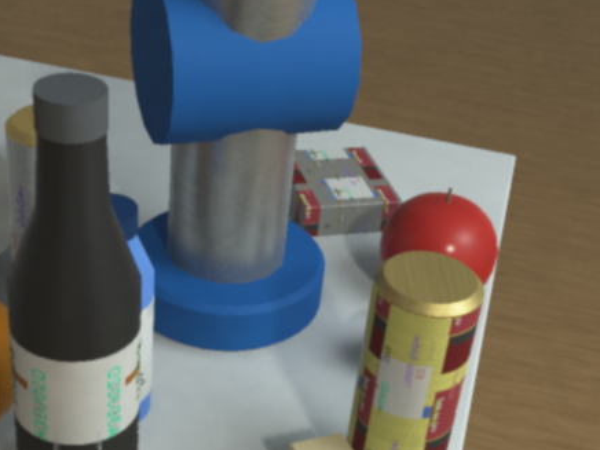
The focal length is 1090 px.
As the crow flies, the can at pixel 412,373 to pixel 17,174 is 256 millimeters.
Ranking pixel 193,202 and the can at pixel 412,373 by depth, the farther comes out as pixel 193,202.
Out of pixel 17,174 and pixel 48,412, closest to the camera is pixel 48,412.
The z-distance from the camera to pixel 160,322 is 670 millimeters.
